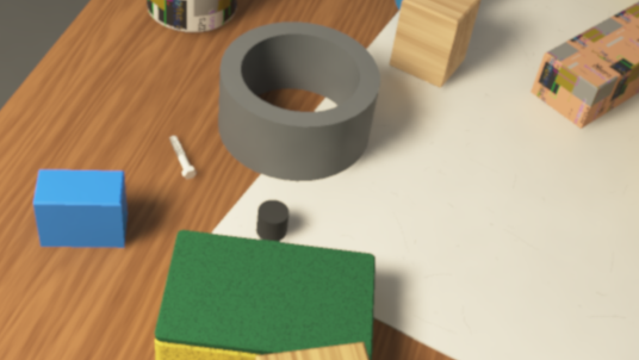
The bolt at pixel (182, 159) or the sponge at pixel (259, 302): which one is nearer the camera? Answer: the sponge
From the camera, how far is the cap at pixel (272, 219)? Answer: about 21.6 inches
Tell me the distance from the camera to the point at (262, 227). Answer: about 21.7 inches
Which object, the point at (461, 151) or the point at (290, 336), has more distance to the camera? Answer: the point at (461, 151)
